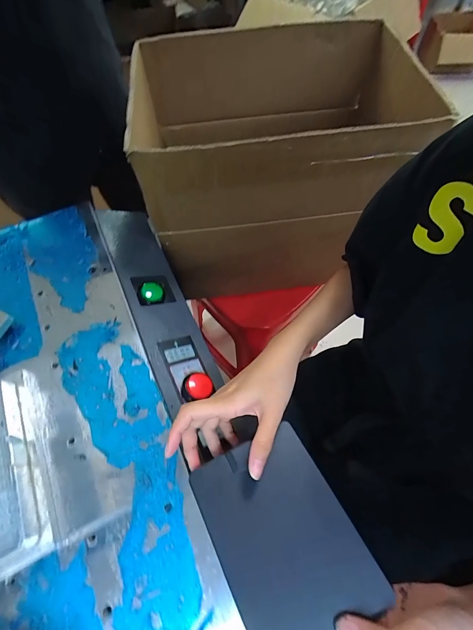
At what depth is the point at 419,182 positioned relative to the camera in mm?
246

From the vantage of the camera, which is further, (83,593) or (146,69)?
(146,69)

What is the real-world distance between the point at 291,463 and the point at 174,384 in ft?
0.578

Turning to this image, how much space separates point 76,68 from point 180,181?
292 mm

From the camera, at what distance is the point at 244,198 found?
463mm

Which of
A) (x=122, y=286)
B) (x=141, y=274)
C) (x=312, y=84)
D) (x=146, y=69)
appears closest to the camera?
(x=122, y=286)

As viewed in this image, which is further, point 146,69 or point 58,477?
point 146,69

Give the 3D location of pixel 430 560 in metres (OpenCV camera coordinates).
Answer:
(0.263, 0.332, 0.397)

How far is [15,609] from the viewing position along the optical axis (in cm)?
27.4

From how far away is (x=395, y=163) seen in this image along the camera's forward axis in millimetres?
435

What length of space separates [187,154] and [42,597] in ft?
1.643

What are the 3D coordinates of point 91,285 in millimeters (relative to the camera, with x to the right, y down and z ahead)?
(-210, -42, 426)

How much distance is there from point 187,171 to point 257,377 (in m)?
0.292

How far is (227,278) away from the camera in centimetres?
64.6

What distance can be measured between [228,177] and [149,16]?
53.54 inches

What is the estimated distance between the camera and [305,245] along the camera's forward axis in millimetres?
588

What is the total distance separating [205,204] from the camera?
0.460 meters

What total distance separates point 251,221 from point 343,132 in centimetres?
18.9

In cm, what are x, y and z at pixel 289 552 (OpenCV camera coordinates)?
(4.6, 20.9, 25.9)

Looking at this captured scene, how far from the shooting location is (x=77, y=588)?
0.280 meters

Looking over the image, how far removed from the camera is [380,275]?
1.039 feet

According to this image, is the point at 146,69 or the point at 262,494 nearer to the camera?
the point at 262,494

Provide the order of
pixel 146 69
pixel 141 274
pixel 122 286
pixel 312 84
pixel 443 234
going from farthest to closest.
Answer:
pixel 312 84 > pixel 146 69 > pixel 141 274 > pixel 122 286 > pixel 443 234
